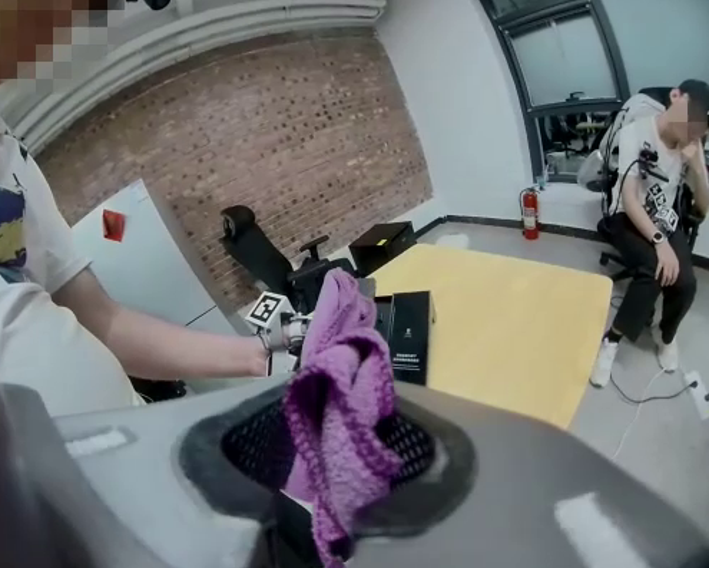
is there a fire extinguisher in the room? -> Yes, by the wall
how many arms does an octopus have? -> Eight
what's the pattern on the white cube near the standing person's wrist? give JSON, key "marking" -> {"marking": "black and white square fiducial code"}
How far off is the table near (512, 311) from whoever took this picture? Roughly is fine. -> About 38cm.
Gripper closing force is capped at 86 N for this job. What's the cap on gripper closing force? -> The gripper closing force is capped at 86 N.
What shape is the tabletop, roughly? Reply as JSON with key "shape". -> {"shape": "rectangle"}
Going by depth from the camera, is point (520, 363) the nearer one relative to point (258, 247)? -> Yes.
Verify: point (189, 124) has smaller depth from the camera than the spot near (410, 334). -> No.
